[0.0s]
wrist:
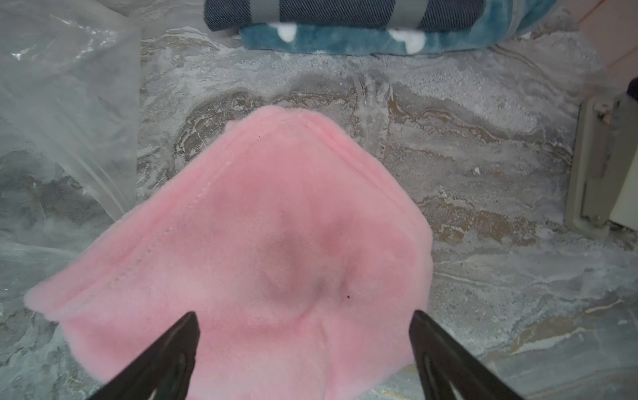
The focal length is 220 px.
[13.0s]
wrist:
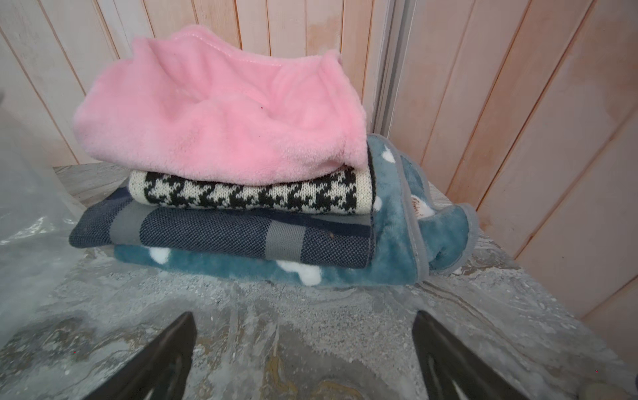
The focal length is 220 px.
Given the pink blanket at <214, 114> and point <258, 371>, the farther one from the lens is the pink blanket at <214, 114>.
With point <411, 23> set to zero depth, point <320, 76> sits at -14.0cm.
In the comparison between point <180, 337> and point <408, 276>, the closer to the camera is point <180, 337>.
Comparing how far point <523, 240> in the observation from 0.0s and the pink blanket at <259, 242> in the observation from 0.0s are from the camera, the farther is point <523, 240> in the observation from 0.0s.
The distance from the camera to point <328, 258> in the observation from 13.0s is 19.3cm.
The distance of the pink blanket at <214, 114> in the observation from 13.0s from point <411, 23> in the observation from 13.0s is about 37.3cm.
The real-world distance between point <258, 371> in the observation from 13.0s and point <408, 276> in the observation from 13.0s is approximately 13.8cm.
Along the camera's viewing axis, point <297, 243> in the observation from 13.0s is 19.7cm out.
